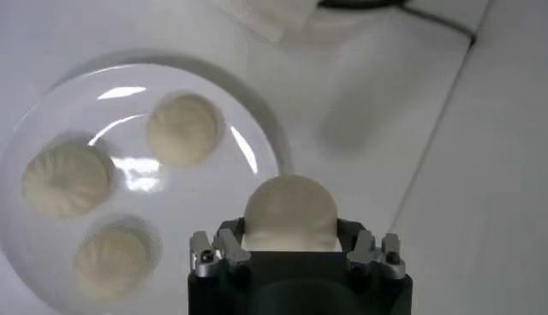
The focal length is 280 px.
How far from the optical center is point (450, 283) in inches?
18.95

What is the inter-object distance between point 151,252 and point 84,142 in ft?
0.54

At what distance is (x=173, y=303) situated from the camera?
1.270 ft

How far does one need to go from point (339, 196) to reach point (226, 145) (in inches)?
7.19

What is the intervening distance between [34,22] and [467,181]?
2.109 ft

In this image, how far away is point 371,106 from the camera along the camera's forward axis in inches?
16.23

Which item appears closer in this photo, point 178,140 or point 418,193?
point 178,140

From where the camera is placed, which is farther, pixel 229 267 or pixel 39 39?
pixel 39 39

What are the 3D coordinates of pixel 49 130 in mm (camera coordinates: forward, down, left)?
(322, -33, 264)

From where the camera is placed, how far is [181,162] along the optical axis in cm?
36.4

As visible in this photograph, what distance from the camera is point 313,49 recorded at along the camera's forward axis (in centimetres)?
38.6

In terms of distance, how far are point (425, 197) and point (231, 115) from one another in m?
0.33

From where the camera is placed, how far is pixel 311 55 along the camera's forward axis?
0.39m

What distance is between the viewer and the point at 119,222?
35.9cm

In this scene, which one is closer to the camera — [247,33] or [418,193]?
[247,33]

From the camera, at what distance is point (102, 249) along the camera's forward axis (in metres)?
0.34

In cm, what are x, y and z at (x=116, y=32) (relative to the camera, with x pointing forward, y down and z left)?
(33.8, -15.3, 19.5)

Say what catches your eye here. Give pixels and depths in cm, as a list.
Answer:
- baozi [290,210]: 21.9 cm
